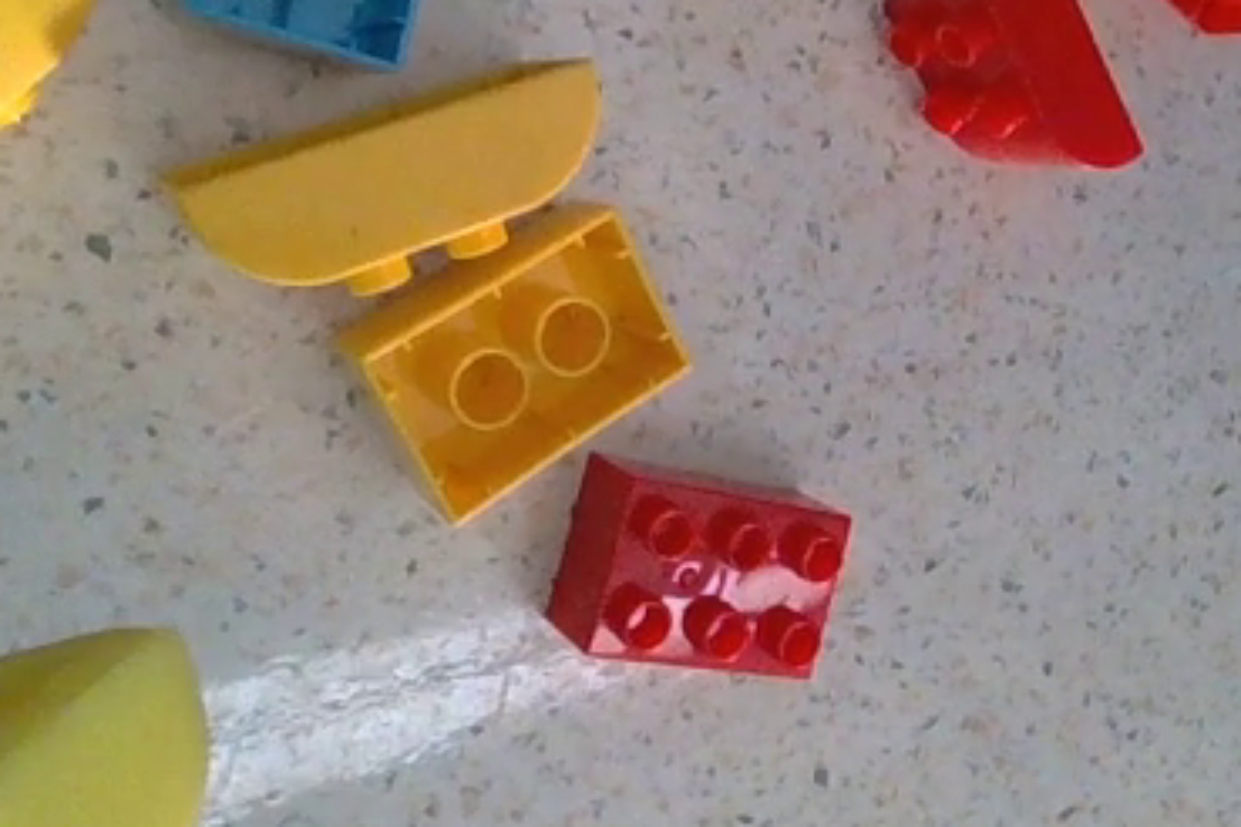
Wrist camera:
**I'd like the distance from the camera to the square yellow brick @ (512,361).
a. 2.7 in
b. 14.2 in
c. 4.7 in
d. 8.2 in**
d

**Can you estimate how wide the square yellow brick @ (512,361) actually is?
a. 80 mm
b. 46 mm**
b

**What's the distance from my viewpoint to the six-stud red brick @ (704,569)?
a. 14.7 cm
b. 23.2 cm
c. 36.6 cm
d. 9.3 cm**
b

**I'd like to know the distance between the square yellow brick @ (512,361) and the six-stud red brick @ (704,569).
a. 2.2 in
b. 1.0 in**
a

